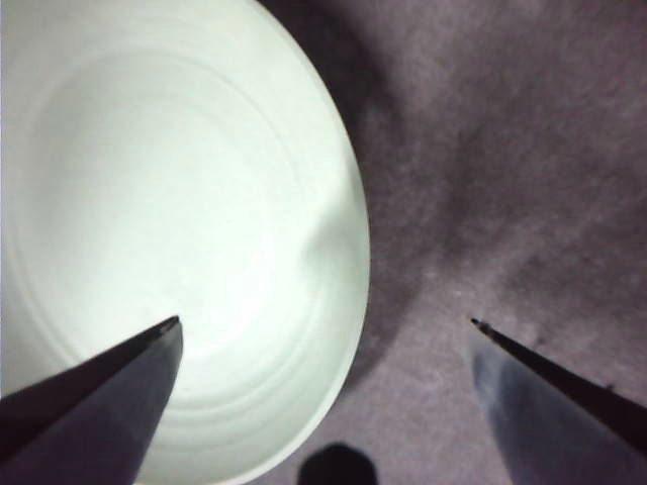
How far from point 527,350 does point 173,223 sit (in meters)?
0.141

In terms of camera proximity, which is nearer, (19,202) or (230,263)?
(230,263)

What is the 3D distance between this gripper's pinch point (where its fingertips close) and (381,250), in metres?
0.042

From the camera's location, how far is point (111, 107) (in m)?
0.185

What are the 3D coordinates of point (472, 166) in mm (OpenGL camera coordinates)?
(46, 25, -149)

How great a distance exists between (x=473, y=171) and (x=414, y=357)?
69 millimetres

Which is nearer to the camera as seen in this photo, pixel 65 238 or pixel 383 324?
pixel 383 324

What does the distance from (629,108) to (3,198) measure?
25.1cm

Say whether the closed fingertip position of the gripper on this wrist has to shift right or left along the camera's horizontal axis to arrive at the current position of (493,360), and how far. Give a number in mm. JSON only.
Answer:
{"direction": "right", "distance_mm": 42}

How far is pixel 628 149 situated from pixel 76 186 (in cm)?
21.0

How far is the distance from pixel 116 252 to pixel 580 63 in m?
0.189

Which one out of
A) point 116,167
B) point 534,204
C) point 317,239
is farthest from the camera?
point 116,167

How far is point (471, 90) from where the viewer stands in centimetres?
14.6

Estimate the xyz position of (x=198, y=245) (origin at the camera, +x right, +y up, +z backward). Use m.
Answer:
(-0.054, -0.002, -0.187)

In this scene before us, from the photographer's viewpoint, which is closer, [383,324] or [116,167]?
[383,324]

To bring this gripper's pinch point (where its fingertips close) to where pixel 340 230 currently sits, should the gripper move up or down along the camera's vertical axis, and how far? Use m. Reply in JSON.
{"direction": "up", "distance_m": 0.029}

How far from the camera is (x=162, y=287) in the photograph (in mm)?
196

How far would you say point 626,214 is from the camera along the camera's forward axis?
0.454 feet

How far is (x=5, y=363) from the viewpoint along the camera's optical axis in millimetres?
212

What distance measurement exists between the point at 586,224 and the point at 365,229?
0.225 ft

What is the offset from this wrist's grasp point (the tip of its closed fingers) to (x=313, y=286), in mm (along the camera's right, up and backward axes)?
(-7, 9, -38)

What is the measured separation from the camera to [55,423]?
0.077m

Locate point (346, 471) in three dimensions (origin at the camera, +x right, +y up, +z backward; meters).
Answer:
(0.006, -0.093, -0.184)

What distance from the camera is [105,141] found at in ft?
0.626

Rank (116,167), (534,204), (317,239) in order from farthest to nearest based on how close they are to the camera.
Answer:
(116,167)
(317,239)
(534,204)

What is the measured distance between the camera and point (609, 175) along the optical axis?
13.8cm

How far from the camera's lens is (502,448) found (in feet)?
0.375
